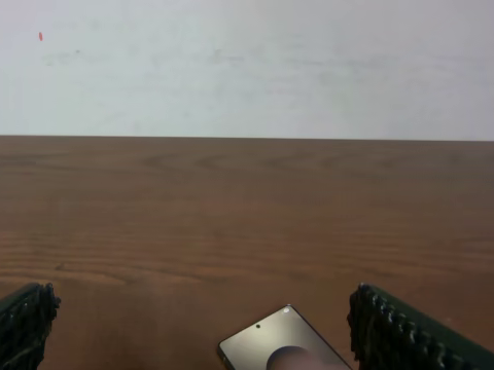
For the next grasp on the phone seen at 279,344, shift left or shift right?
Right
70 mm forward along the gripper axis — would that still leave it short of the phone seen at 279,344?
Yep
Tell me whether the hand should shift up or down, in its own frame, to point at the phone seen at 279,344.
Down
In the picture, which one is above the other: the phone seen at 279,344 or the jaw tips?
The jaw tips
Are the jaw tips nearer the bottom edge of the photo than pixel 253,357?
Nope
